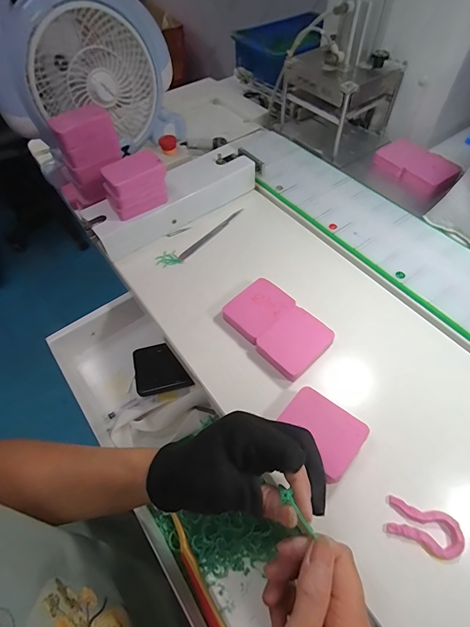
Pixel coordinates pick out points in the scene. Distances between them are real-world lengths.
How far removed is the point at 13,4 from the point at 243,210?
0.370 m

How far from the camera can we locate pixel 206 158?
1.706ft

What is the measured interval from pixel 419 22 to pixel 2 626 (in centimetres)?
80.6

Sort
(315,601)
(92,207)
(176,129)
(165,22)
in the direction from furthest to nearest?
(165,22), (176,129), (92,207), (315,601)

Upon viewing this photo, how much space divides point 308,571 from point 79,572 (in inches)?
7.23

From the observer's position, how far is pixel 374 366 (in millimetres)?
722

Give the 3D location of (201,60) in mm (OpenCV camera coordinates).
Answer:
(-135, -1008, 1335)

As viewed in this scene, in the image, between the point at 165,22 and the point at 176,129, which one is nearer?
the point at 176,129

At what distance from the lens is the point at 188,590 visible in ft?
1.128

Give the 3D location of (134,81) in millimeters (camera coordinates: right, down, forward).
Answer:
(-158, -367, 530)

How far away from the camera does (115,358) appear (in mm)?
494

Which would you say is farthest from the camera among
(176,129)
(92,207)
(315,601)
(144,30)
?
(176,129)

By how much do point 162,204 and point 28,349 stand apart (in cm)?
138.2

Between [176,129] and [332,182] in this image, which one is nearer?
[332,182]

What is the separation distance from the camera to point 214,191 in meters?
0.494

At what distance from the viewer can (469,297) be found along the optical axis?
0.395 m

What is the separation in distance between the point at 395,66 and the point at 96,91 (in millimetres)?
460

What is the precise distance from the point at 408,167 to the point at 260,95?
1.298 feet

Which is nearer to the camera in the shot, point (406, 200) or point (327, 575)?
point (327, 575)

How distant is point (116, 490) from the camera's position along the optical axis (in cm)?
25.9

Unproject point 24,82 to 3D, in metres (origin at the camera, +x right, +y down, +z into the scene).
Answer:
(-0.287, -0.315, 0.455)

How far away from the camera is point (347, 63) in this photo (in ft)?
1.697

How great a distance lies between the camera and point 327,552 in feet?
0.697
